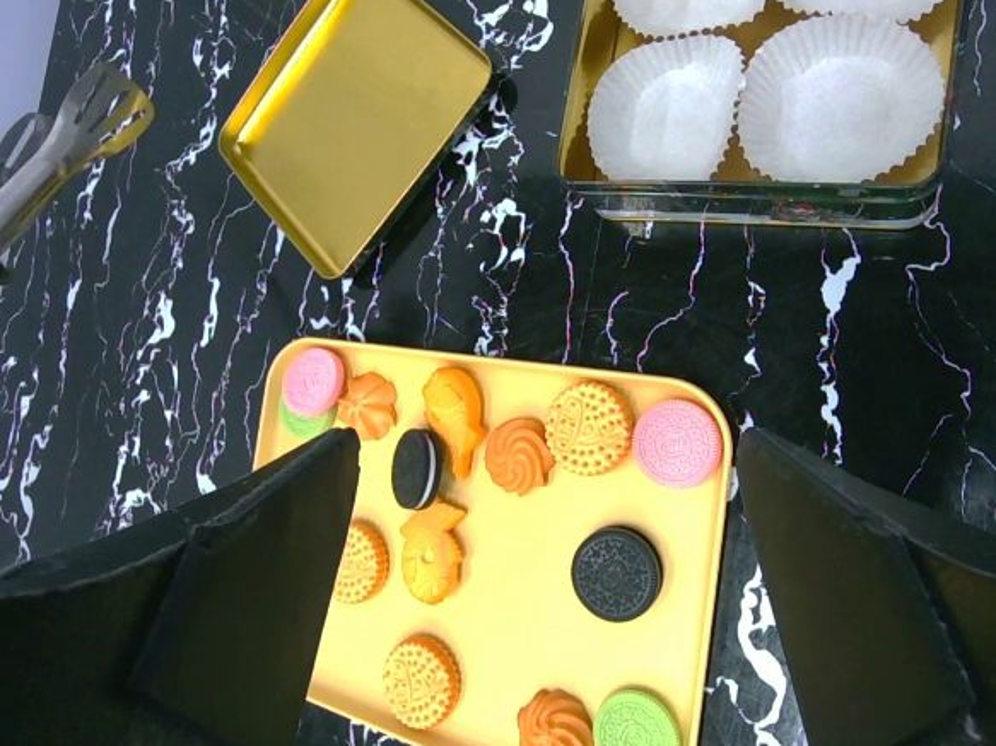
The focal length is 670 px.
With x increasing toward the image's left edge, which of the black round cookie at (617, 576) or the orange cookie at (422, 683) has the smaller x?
the black round cookie
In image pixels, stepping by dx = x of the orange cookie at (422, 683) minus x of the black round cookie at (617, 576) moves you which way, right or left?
left
